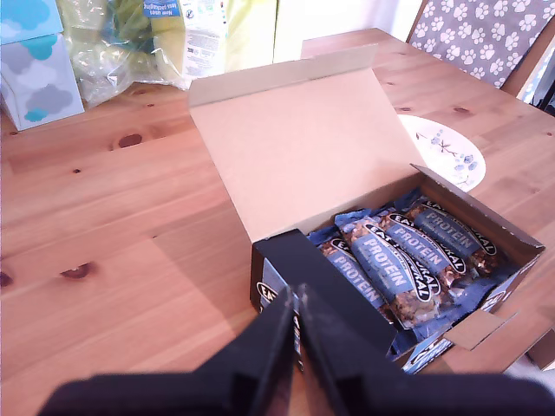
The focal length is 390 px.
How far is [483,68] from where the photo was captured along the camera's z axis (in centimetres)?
87.5

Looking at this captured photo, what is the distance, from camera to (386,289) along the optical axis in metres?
0.335

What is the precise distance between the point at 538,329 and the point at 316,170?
282 millimetres

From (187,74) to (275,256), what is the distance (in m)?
0.469

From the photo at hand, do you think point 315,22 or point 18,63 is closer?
point 18,63

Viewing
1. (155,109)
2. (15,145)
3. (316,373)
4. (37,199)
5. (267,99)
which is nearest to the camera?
(316,373)

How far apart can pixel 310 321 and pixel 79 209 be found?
444mm

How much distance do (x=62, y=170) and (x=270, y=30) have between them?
1.432 ft

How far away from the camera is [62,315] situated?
371 millimetres

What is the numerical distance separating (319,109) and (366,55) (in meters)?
0.094

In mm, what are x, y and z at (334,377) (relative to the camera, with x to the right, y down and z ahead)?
(10, 33, 78)

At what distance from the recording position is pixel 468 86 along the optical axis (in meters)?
0.815

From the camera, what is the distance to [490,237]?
0.402 m

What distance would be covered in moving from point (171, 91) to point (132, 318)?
450 mm

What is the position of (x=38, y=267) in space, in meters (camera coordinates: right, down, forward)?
(-0.252, 0.056, 0.407)

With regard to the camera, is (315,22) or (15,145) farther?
(315,22)

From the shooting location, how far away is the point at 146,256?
42.8 cm

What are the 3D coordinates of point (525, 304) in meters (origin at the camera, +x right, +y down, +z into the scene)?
(0.262, 0.099, 0.427)

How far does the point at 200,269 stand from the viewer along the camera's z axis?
42.1cm

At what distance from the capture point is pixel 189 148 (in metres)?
0.574

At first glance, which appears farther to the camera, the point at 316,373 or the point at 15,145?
the point at 15,145

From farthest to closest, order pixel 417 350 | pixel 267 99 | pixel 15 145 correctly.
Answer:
pixel 15 145 > pixel 267 99 > pixel 417 350

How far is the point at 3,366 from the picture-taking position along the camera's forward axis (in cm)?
33.2
